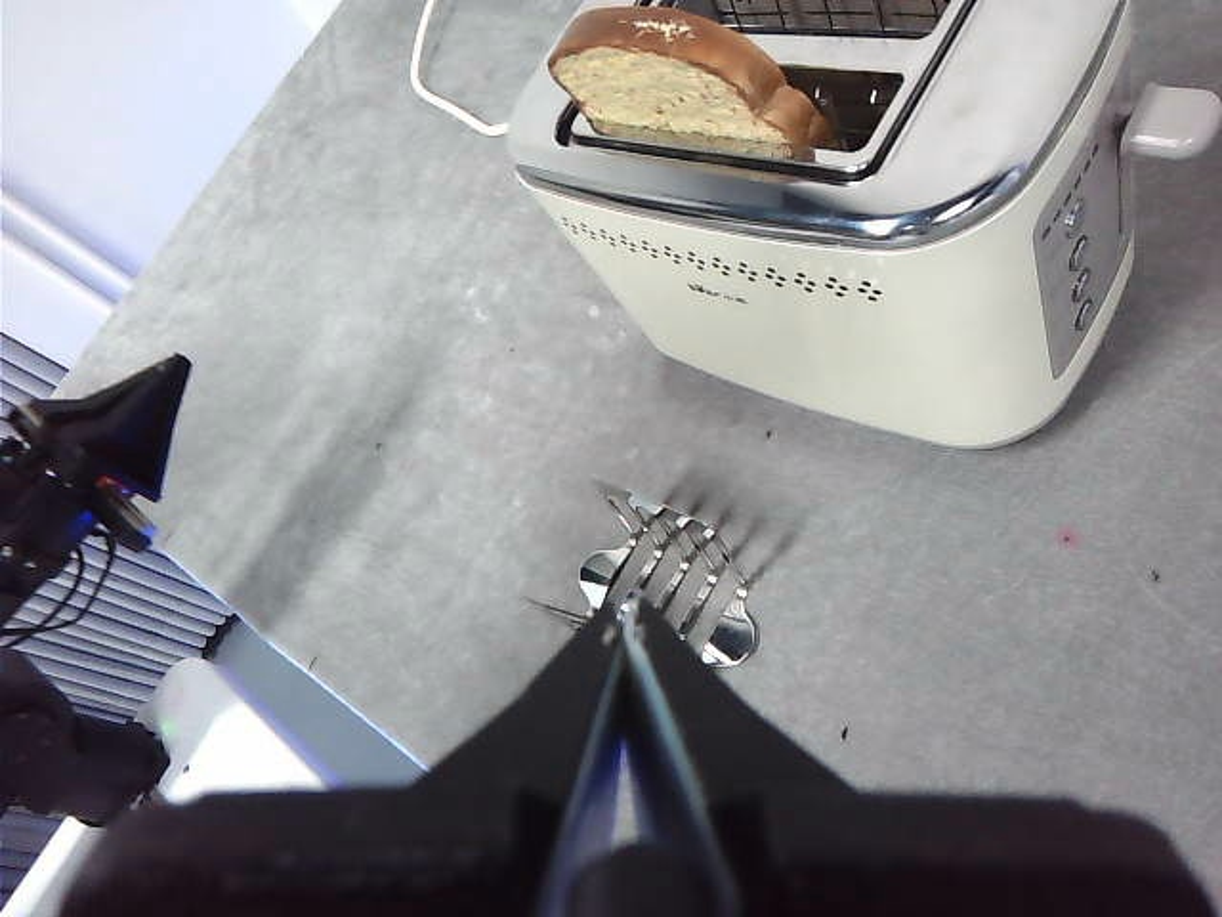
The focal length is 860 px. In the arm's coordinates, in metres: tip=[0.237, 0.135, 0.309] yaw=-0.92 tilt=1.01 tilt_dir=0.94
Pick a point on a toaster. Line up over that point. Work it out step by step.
Toaster: at (919, 277)
Spot straight below the gripper: (919, 901)
Offset right in the picture ≈ 0.051 m
Offset up in the picture ≈ 0.175 m
Picture right, in the arm's axes = (cos(yaw), sin(yaw)) = (cos(-0.92), sin(-0.92)) = (0.606, -0.796)
Picture up, in the arm's axes = (-sin(yaw), cos(yaw)) = (0.796, 0.606)
Move = offset right × picture right + offset up × picture up = 0.051 × (0.606, -0.796) + 0.175 × (0.796, 0.606) = (0.170, 0.065) m
New position = tip + move = (0.237, 0.135) + (0.170, 0.065) = (0.407, 0.200) m
Length of the move = √(0.170² + 0.065²) = 0.182 m
Lined up to begin with (within 0.02 m)? 0.182 ≥ 0.02, so no
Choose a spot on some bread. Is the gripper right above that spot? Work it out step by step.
Bread: at (659, 75)
Spot straight below the gripper: (919, 901)
Offset right in the picture ≈ -0.021 m
Offset up in the picture ≈ 0.248 m
Picture right, in the arm's axes = (cos(yaw), sin(yaw)) = (cos(-0.92), sin(-0.92)) = (0.606, -0.796)
Picture up, in the arm's axes = (-sin(yaw), cos(yaw)) = (0.796, 0.606)
Move = offset right × picture right + offset up × picture up = -0.021 × (0.606, -0.796) + 0.248 × (0.796, 0.606) = (0.185, 0.167) m
New position = tip + move = (0.237, 0.135) + (0.185, 0.167) = (0.422, 0.302) m
Length of the move = √(0.185² + 0.167²) = 0.249 m
Lined up (within 0.02 m)? 0.249 ≥ 0.02, so no
